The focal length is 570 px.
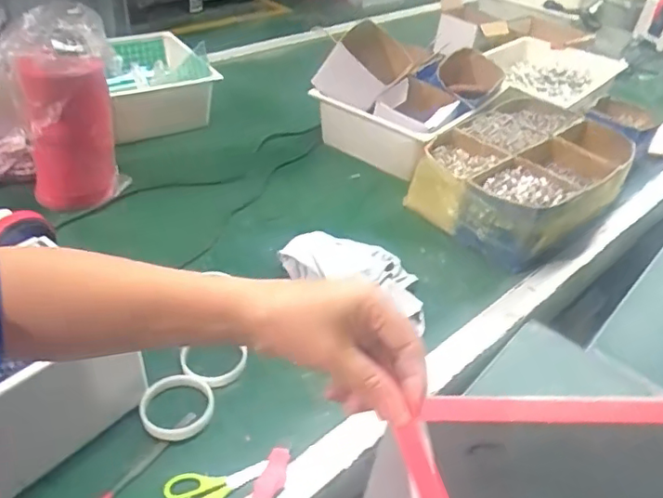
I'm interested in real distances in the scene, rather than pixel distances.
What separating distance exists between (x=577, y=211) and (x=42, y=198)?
37.09 inches

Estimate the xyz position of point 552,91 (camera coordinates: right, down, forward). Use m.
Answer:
(0.540, -0.385, 1.385)

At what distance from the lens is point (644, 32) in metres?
1.92

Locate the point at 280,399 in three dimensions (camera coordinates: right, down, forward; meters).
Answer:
(-0.063, 0.189, 0.707)

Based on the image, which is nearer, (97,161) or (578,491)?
(578,491)

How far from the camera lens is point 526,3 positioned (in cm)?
190.3

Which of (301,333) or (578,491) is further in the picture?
(578,491)

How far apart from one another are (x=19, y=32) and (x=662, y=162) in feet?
4.24

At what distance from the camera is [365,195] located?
1.11 m

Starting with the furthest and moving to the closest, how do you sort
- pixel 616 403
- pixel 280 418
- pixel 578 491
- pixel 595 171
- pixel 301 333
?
pixel 595 171
pixel 280 418
pixel 578 491
pixel 616 403
pixel 301 333

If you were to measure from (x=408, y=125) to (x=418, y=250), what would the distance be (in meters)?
0.24

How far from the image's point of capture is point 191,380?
71.0cm

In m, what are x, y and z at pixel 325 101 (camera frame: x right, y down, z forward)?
(-0.012, -0.301, 1.157)

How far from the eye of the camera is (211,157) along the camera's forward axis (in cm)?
110.4

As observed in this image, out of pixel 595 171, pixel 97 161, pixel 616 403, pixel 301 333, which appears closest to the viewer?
pixel 301 333

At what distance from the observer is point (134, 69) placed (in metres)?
1.17

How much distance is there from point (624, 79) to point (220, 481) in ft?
5.45

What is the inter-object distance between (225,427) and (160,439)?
0.245 ft

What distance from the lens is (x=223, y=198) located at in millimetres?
1081

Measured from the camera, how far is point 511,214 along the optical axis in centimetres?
90.5

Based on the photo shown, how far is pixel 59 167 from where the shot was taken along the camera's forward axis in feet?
3.25

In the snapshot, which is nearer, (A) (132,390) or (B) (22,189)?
(A) (132,390)

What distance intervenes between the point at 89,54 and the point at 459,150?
64.1 centimetres
